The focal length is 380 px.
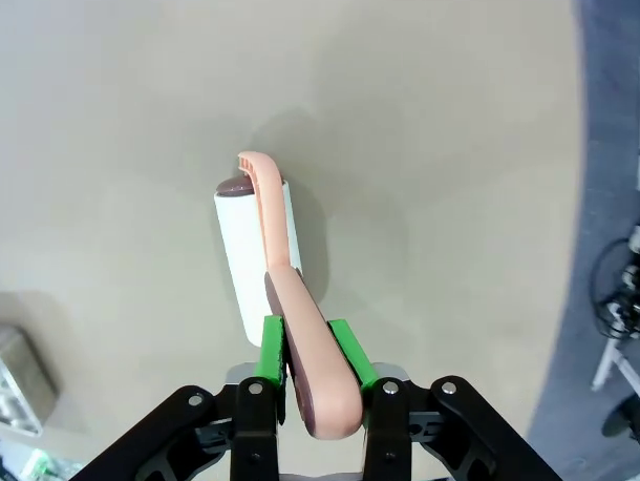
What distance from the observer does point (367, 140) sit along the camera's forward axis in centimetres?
22.5

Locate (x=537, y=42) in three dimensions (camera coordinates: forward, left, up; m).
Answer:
(0.191, -0.138, 0.126)

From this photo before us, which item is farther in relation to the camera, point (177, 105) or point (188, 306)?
point (188, 306)

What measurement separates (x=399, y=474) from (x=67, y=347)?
0.36m

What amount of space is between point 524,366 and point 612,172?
1099 mm

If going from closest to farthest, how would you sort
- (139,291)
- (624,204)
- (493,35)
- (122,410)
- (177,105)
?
(493,35)
(177,105)
(139,291)
(122,410)
(624,204)

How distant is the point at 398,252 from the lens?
0.825 feet

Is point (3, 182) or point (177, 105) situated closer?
point (177, 105)

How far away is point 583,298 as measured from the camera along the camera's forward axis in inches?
46.12

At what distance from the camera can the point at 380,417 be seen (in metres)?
0.09

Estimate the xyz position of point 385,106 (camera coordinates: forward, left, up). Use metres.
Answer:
(0.217, -0.039, 0.080)

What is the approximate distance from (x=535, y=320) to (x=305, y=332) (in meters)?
0.22

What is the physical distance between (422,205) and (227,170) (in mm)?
128

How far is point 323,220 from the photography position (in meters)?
0.25

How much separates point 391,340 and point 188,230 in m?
0.17

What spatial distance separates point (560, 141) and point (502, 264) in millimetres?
96

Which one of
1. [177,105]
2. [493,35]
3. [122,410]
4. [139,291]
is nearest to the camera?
[493,35]

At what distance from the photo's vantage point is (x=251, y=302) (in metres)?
0.22

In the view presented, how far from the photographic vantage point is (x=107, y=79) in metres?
0.22

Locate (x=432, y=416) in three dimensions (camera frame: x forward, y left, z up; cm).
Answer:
(9.9, -3.3, -5.1)

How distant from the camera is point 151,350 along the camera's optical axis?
0.30 m

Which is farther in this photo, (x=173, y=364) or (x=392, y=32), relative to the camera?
(x=173, y=364)

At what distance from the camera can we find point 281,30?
0.668 ft
